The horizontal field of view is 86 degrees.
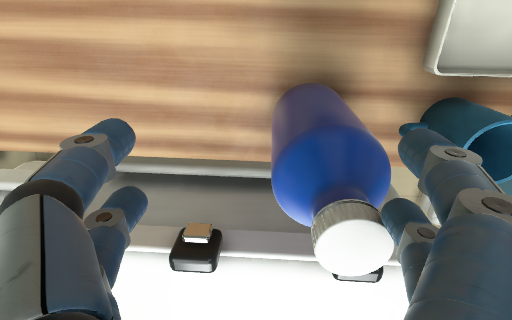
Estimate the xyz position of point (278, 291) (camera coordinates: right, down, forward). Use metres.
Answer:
(0.032, 0.185, 0.388)

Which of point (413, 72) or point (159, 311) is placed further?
point (159, 311)

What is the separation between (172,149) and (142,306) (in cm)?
24.9

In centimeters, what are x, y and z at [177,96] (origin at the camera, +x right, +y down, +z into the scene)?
(-9.7, -7.8, 34.0)

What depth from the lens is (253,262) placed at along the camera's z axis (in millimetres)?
376

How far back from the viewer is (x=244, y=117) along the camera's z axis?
0.348 metres

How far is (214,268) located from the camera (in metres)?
0.336

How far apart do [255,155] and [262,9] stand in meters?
0.173

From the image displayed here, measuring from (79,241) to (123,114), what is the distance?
331 mm

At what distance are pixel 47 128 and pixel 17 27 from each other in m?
0.122

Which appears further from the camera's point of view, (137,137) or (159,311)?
(159,311)

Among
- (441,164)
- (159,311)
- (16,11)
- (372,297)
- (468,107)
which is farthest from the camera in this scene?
(159,311)

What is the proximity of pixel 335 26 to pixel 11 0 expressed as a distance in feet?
1.160

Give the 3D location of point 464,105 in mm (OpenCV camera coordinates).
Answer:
(219, -57, 290)

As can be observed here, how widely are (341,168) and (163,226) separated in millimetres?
310

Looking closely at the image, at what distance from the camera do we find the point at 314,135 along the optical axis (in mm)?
189

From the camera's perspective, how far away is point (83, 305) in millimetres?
46

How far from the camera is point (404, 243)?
117 mm

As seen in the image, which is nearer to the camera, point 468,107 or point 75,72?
point 468,107

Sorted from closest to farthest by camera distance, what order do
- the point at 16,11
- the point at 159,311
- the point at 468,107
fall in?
the point at 468,107 < the point at 16,11 < the point at 159,311

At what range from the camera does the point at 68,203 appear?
0.248 feet

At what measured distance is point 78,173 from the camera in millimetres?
86

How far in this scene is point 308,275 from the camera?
37.4cm
